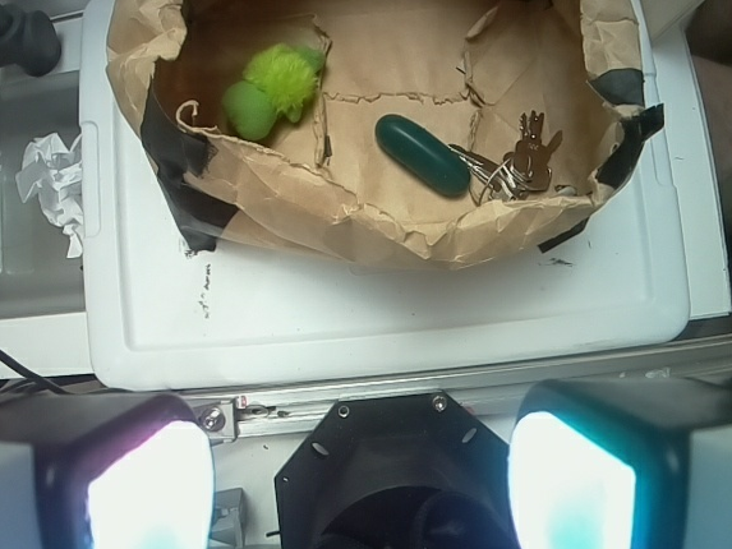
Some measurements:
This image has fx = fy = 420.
Operator: Estimate how far from the lens the spot at pixel (378, 324) is. In centimetres, please. Just the number.
Robot: 27.8
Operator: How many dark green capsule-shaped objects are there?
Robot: Just one.
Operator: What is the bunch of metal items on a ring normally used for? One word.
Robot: Unlocking
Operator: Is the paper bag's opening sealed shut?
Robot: No, it's open.
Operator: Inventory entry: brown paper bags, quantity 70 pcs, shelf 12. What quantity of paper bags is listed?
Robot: The listed quantity is 70 pcs.
